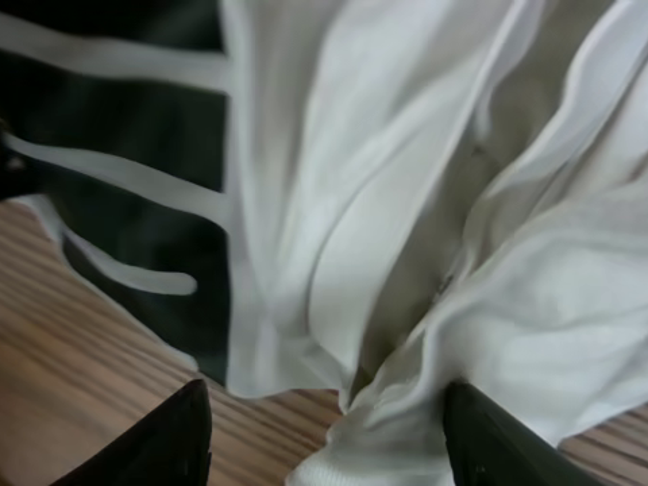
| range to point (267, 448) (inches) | 7.5 |
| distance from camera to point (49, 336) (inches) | 8.7 |
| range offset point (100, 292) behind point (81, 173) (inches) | 1.6 |
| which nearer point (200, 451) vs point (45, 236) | point (200, 451) |
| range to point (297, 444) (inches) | 7.3 |
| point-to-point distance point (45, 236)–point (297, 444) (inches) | 5.8 |
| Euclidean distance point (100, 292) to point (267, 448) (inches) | 4.0 |
